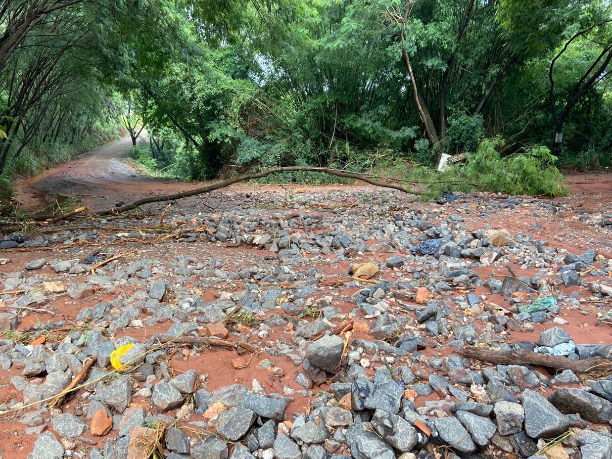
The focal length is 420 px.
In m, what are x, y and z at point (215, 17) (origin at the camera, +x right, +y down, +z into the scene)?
(-1.04, -2.41, 4.87)

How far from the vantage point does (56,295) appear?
263cm

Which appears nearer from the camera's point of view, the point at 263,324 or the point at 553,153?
the point at 263,324

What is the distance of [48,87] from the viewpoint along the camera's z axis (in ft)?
32.5

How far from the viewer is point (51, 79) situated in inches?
389

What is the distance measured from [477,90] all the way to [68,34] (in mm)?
9669

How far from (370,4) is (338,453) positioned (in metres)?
10.2

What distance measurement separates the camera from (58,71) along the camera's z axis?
32.7 feet

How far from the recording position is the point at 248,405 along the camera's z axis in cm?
159

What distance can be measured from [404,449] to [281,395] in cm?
54

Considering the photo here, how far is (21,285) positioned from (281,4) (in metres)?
4.07

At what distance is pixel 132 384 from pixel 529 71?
13627 millimetres

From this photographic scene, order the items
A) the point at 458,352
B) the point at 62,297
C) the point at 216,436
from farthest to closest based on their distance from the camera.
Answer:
the point at 62,297
the point at 458,352
the point at 216,436

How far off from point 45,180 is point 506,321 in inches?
467

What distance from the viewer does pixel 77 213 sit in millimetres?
5335

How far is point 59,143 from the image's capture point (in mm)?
17181

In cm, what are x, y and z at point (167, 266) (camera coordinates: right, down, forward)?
(-110, 30, 325)

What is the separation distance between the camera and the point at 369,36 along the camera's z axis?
1012 cm

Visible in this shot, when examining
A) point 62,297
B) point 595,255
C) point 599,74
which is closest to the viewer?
point 62,297

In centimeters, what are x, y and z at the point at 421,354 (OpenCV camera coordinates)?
(55, 61, 199)

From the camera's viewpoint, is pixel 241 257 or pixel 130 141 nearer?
pixel 241 257

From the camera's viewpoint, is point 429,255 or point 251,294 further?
point 429,255

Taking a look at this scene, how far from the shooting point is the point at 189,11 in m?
5.24
